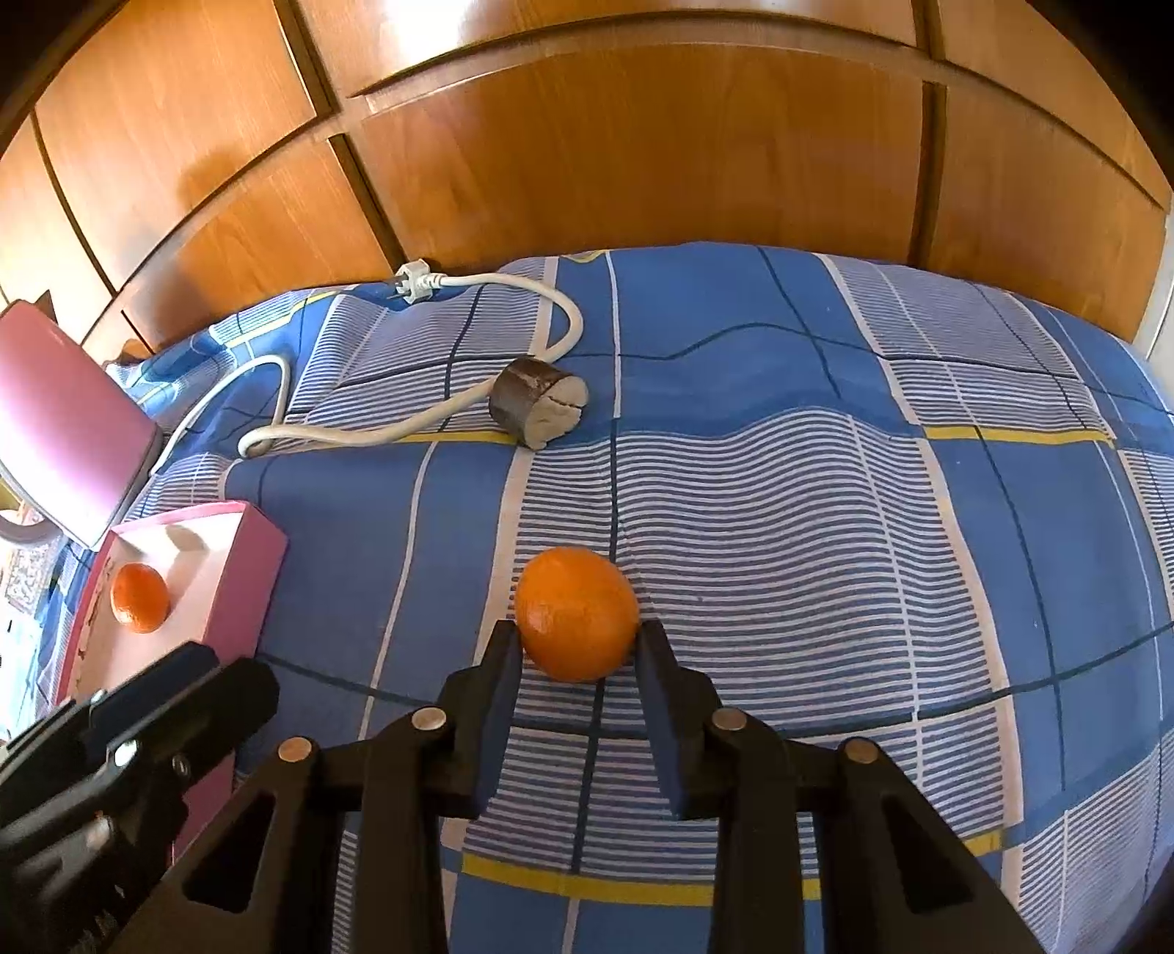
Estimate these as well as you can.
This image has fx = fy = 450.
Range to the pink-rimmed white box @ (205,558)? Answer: 18.0 centimeters.
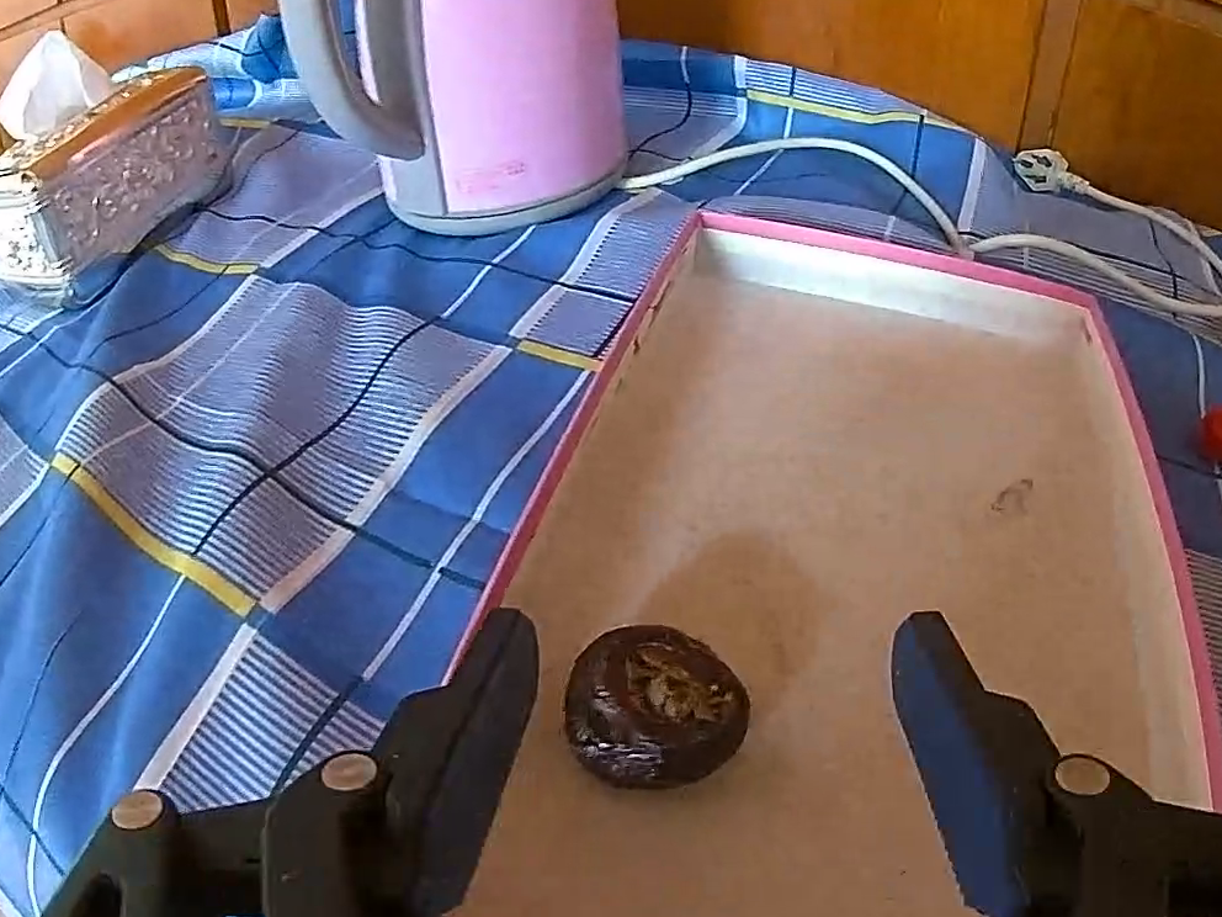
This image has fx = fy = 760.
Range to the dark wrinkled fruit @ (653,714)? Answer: 16.0 centimeters.
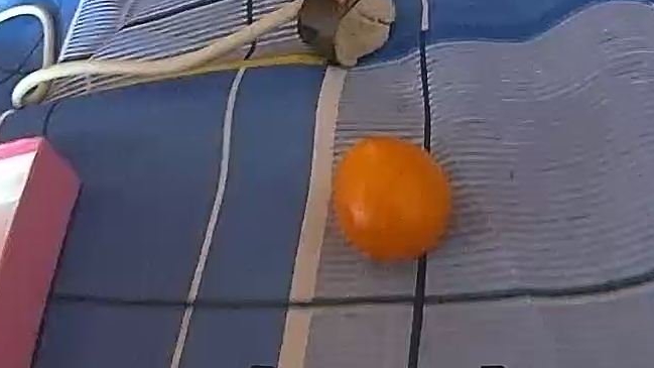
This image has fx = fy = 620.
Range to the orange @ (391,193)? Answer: 17.1 centimeters.
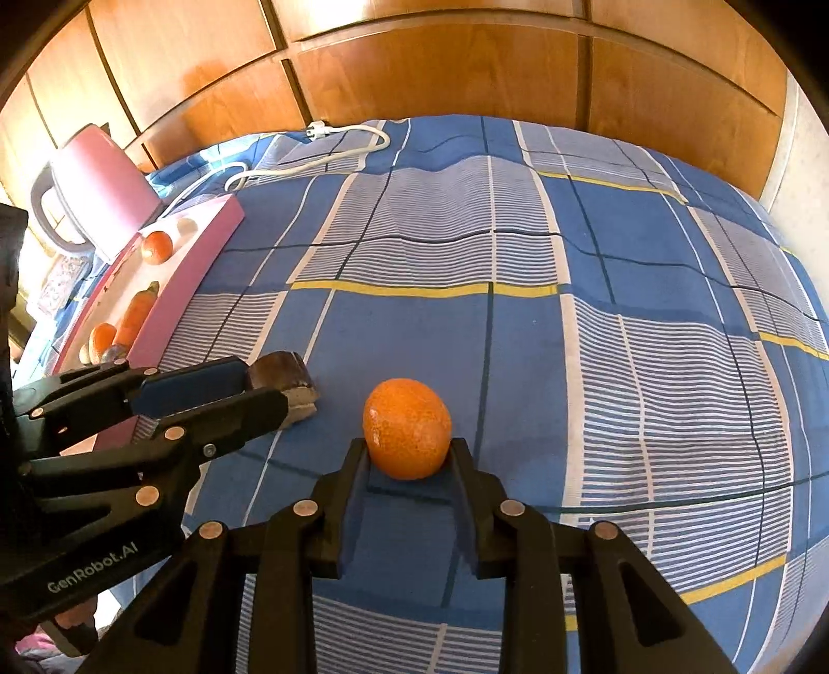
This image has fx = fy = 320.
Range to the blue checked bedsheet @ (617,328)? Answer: 14.2 centimeters.
